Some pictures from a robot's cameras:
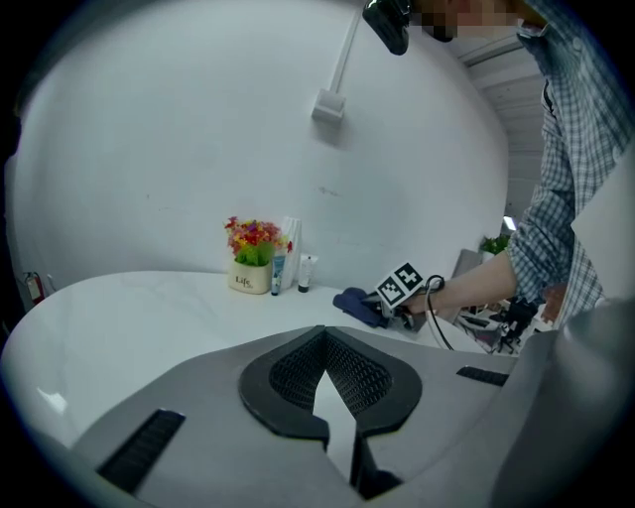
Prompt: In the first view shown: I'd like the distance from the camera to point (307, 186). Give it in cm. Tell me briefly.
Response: It's roughly 42.8 centimeters from the lens.

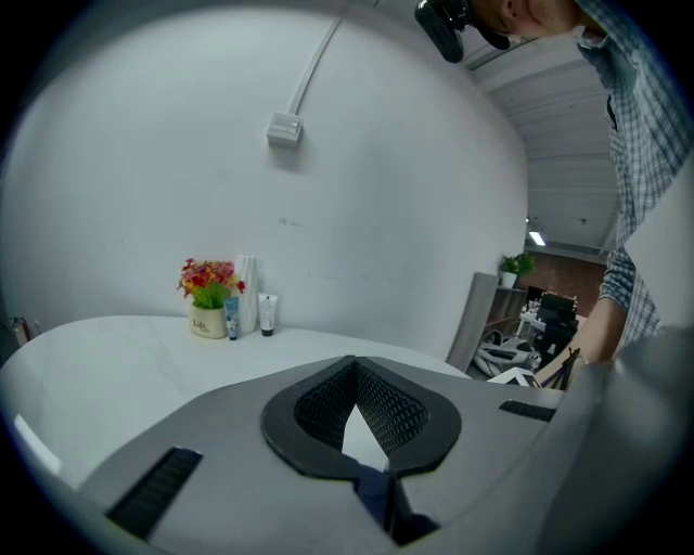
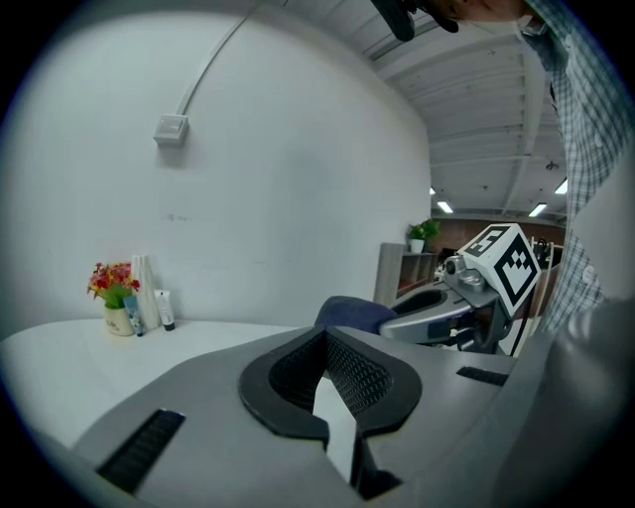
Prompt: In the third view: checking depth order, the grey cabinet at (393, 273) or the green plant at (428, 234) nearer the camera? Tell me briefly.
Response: Closer: the grey cabinet

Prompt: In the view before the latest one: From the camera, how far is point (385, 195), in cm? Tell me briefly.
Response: Maybe 51.8 centimeters.

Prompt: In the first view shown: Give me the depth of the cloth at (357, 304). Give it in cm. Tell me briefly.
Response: About 39.8 centimeters.

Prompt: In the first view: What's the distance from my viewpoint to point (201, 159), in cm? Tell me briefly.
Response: Maybe 31.8 centimeters.

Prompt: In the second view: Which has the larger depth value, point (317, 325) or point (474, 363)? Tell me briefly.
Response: Point (474, 363) is further away.

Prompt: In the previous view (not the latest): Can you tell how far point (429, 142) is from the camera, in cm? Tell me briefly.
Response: Approximately 53.0 centimeters.

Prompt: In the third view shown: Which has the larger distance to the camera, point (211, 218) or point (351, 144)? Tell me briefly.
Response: Point (351, 144), it's more distant.

